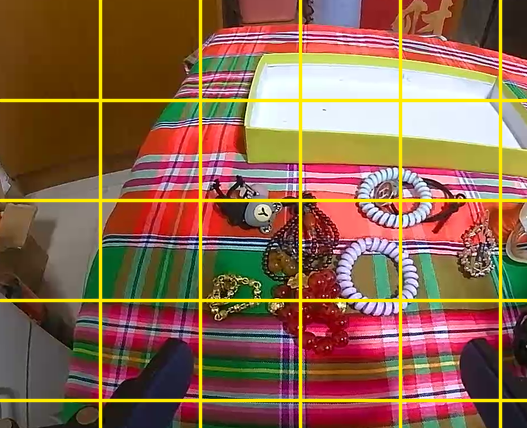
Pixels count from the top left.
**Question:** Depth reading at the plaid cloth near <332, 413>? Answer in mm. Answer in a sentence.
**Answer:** The picture puts the plaid cloth near <332, 413> at a depth of 152 millimetres.

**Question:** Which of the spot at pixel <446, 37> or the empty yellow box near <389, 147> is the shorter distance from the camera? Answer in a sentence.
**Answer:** Checking the spot at pixel <446, 37> against the empty yellow box near <389, 147>, the one with less depth is the empty yellow box near <389, 147>.

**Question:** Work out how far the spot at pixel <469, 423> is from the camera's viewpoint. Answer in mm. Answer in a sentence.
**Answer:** Relative to the camera, the spot at pixel <469, 423> sits at a depth of 134 millimetres.

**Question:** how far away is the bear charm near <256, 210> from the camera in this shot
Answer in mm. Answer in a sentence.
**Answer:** The picture puts the bear charm near <256, 210> at a depth of 221 millimetres.

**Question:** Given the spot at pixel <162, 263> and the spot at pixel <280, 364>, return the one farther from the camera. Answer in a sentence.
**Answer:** Between the spot at pixel <162, 263> and the spot at pixel <280, 364>, the greater distance from the camera belongs to the spot at pixel <162, 263>.

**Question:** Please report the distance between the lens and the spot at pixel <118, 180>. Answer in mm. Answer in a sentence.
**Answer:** The z-distance from the camera to the spot at pixel <118, 180> is 1038 millimetres.

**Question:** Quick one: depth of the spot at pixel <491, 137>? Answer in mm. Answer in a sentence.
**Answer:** The camera sees the spot at pixel <491, 137> at a depth of 292 millimetres.

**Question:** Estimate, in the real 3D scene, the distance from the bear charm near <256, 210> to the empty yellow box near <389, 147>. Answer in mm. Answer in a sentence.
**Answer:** Measured in 3D, the distance from the bear charm near <256, 210> to the empty yellow box near <389, 147> is 114 millimetres.

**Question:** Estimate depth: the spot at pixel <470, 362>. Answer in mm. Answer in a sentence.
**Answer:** The camera sees the spot at pixel <470, 362> at a depth of 85 millimetres.

